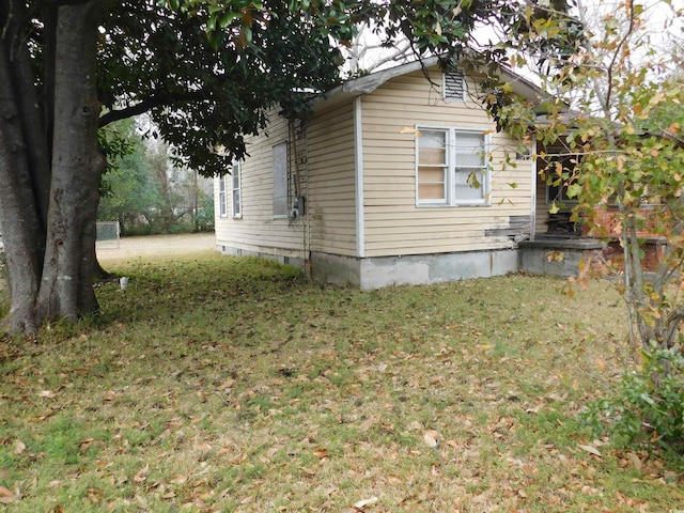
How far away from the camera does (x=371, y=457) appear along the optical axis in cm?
310

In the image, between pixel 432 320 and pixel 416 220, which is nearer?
pixel 432 320

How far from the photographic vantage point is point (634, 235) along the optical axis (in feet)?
9.32

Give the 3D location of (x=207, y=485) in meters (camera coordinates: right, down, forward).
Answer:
(-0.81, 1.39, 2.84)

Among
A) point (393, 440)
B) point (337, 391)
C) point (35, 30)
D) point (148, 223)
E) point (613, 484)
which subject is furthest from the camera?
point (148, 223)

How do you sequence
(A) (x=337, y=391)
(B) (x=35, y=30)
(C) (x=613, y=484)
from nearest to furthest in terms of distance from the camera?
(C) (x=613, y=484)
(A) (x=337, y=391)
(B) (x=35, y=30)

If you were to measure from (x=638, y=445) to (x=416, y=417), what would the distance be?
57.9 inches

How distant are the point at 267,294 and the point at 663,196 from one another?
6964 mm

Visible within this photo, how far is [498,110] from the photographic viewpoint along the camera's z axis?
3.32m

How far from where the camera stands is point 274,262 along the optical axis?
41.1 feet

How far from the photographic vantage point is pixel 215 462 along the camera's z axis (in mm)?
3104

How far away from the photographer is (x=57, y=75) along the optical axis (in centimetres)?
571

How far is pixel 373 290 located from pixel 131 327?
4.21 m

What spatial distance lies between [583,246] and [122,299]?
28.9 feet

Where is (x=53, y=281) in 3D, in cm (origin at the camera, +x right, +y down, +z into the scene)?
(-364, 32, 591)

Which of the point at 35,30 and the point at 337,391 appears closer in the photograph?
the point at 337,391

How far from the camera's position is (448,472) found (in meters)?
2.91

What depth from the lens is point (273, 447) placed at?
327 centimetres

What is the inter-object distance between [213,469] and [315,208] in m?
7.67

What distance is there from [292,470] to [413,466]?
0.77 meters

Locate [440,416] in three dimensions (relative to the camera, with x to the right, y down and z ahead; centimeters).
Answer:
(77, 125, 367)

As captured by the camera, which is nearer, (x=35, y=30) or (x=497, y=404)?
(x=497, y=404)

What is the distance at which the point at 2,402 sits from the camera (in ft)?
13.1
